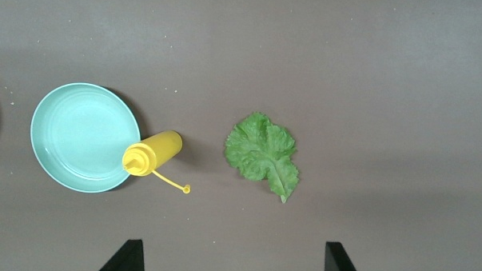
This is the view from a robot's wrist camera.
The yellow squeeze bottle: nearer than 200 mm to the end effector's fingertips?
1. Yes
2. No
2.
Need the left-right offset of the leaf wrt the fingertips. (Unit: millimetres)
19 mm right.
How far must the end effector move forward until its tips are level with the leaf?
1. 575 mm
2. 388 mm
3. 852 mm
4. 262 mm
2.
